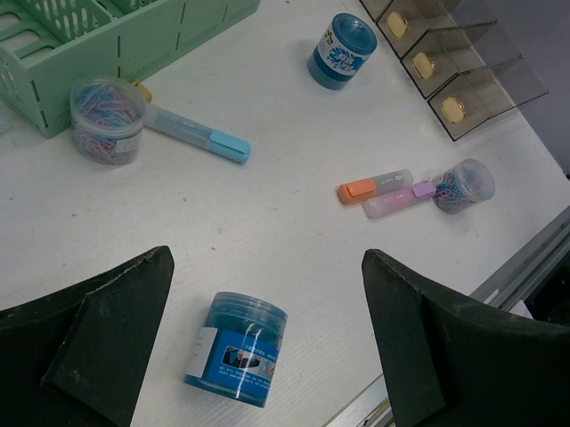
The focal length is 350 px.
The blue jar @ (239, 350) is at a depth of 25 cm.
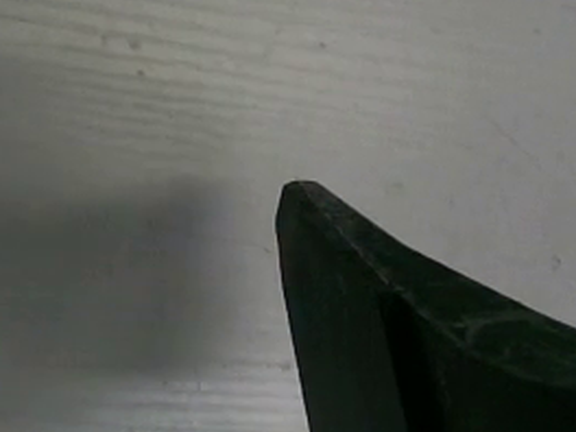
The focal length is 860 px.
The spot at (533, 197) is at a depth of 20 cm.
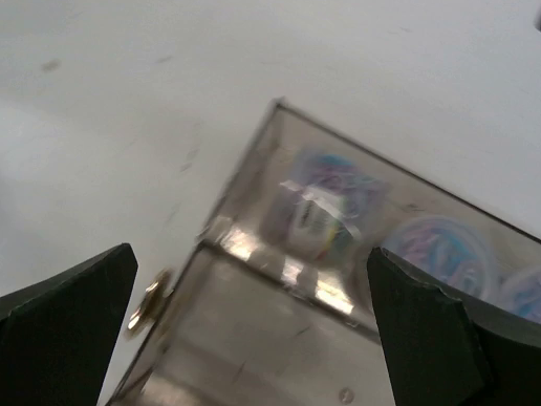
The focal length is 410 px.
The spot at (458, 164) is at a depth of 27 cm.
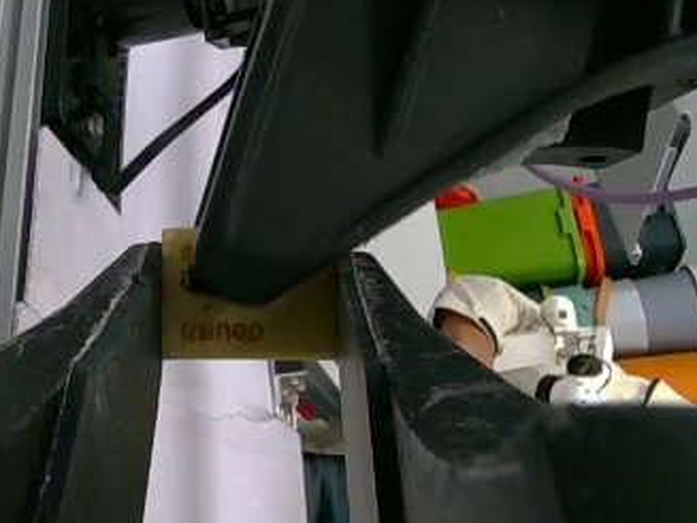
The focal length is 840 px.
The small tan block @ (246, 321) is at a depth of 14 cm.
